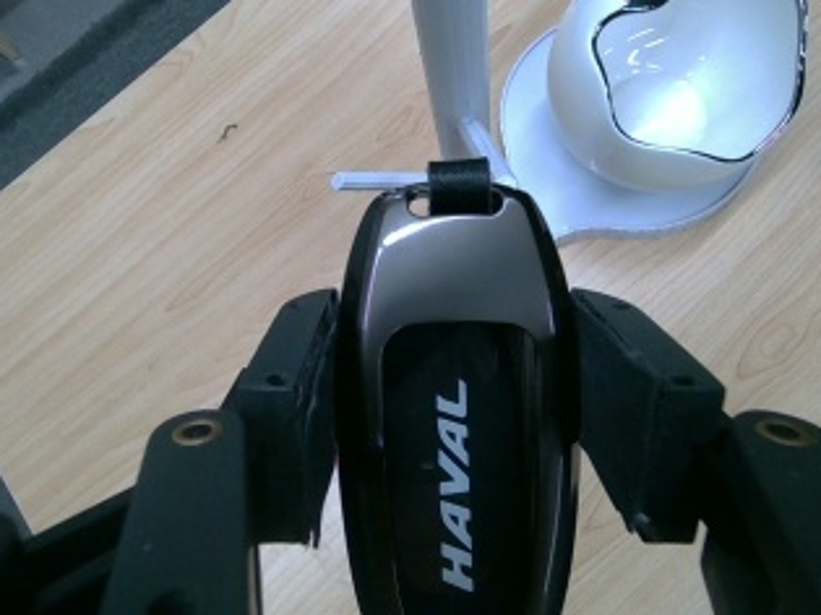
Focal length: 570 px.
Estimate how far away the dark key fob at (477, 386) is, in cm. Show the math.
Actual size ≈ 4.0 cm
Edges: (337, 386), (574, 386)
Apparent size = 574 - 337 = 237 px
Depth = focal length × actual size / apparent size = 570 × 4.0 / 237 = 9.6 cm
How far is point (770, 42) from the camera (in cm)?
32.1
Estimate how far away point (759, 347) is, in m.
0.334
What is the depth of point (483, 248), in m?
0.097
